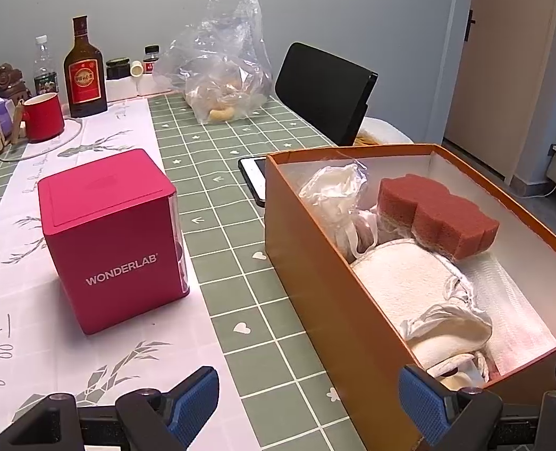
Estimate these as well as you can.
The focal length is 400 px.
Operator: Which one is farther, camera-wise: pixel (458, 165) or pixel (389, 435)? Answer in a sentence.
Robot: Of pixel (458, 165) and pixel (389, 435), the one sitting further away is pixel (458, 165).
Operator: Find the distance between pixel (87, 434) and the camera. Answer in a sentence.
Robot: Pixel (87, 434) lies at roughly 81 mm from the camera.
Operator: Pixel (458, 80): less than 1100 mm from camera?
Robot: no
